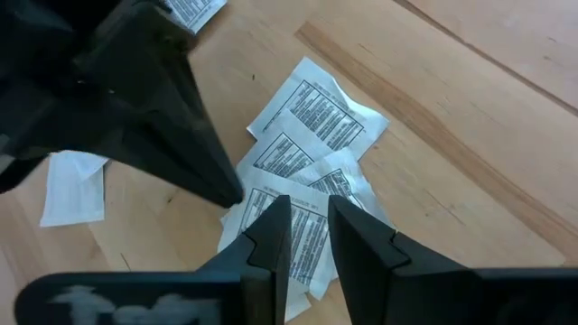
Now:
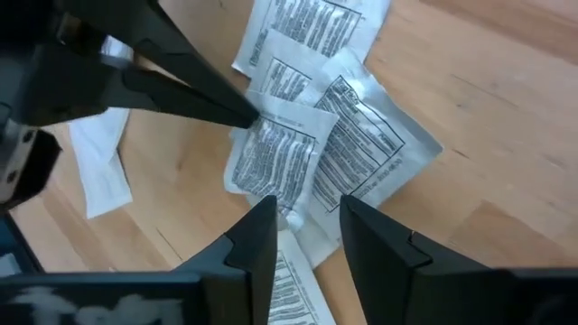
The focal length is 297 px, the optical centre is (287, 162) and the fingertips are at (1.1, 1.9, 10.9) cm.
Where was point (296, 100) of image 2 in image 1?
[296, 174]
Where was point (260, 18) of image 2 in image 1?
[282, 100]
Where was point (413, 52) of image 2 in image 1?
[399, 167]
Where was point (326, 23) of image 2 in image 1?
[336, 124]
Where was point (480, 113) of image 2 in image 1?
[440, 224]
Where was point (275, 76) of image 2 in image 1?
[281, 148]
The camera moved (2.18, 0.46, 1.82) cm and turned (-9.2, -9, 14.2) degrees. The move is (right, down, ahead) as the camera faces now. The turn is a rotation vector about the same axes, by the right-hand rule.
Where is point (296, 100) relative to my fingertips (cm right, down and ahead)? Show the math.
In image 1: (296, 174)
Lens distortion: small
With the camera's turn undone = (296, 174) rotated by (9.2, 9, -14.2) degrees = (340, 118)
Disparity in x = 340 − 296 = 44 px
Pixels from centre = 340 − 287 = 53 px
Depth = (focal length × move right − pixels from centre × move ahead) ÷ disparity = (297 × 2.18 − 53 × 1.82) ÷ 44 = (647.46 − 96.46) ÷ 44 = 551 ÷ 44 = 12.5 cm
Right of the camera = (x − centre x) × depth ÷ focal length = (296 − 287) × 12.5 ÷ 297 = 0.4 cm
Down from the camera = (y − centre y) × depth ÷ focal length = (100 − 162) × 12.5 ÷ 297 = -2.6 cm
Offset = (right, down, depth) − fingertips = (0.4, -2.6, 12.5) − (1.1, 1.9, 10.9) = (-0.7, -4.5, 1.6) cm
If I closed now, would that point be between the fingertips? no
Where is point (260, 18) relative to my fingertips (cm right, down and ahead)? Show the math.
In image 1: (282, 100)
Lens distortion: small
With the camera's turn undone = (282, 100) rotated by (9.2, 9, -14.2) degrees = (307, 45)
Disparity in x = 307 − 260 = 47 px
Pixels from centre = 307 − 287 = 20 px
Depth = (focal length × move right − pixels from centre × move ahead) ÷ disparity = (297 × 2.18 − 20 × 1.82) ÷ 47 = (647.46 − 36.4) ÷ 47 = 611.06 ÷ 47 = 13.0 cm
Right of the camera = (x − centre x) × depth ÷ focal length = (260 − 287) × 13.0 ÷ 297 = -1.2 cm
Down from the camera = (y − centre y) × depth ÷ focal length = (18 − 162) × 13.0 ÷ 297 = -6.3 cm
Offset = (right, down, depth) − fingertips = (-1.2, -6.3, 13.0) − (1.1, 1.9, 10.9) = (-2.3, -8.2, 2.1) cm
If I closed now, would that point be between the fingertips? no
